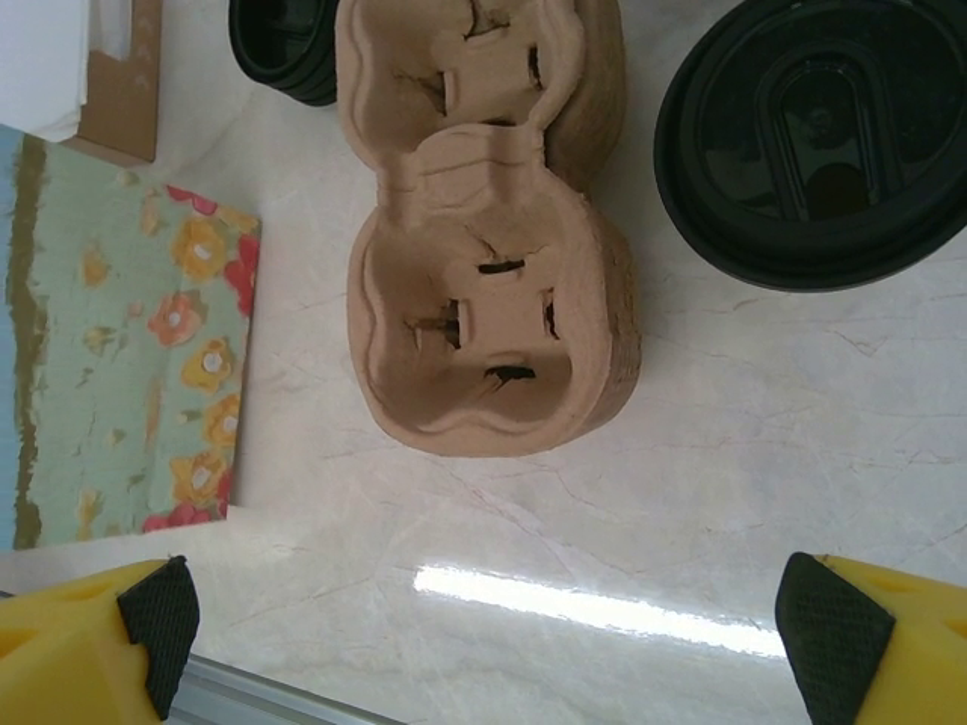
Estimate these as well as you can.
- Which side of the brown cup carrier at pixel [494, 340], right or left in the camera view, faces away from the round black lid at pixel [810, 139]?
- left
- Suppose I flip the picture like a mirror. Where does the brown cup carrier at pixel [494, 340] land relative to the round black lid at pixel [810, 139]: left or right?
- right
